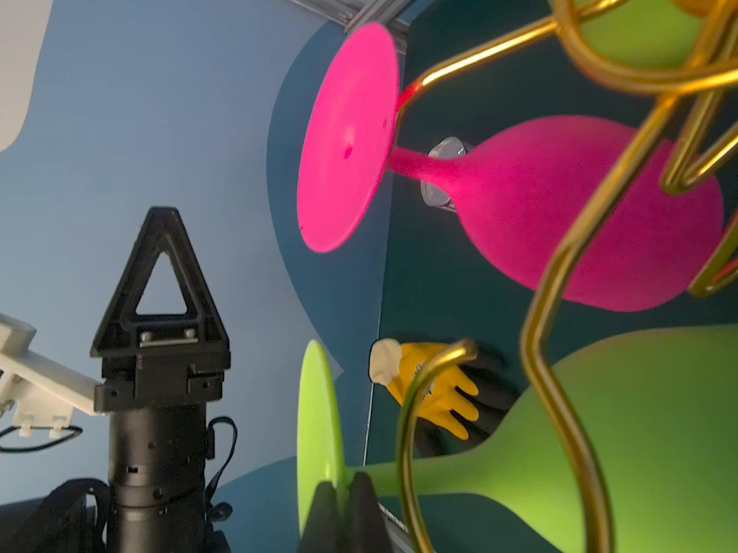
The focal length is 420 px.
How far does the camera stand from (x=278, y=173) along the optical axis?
0.647 metres

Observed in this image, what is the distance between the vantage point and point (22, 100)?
1.557ft

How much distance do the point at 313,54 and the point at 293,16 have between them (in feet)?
0.201

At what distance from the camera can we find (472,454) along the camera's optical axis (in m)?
0.116

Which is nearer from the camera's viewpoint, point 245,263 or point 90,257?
point 90,257

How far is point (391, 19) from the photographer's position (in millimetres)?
674

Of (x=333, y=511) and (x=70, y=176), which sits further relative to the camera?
(x=70, y=176)

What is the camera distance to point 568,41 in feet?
0.299

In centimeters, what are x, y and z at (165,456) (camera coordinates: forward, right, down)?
(23.3, -11.5, 9.4)

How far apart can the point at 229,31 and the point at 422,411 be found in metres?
0.566

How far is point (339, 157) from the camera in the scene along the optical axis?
0.147 m

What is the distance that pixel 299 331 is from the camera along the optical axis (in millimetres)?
668

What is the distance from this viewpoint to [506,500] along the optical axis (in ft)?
0.367

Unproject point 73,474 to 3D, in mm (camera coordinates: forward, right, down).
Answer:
(512, -372, 232)

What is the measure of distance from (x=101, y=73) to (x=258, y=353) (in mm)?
417

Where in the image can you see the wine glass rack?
(535, 333)

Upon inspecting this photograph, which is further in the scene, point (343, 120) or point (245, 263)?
point (245, 263)

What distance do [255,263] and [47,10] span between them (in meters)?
0.399
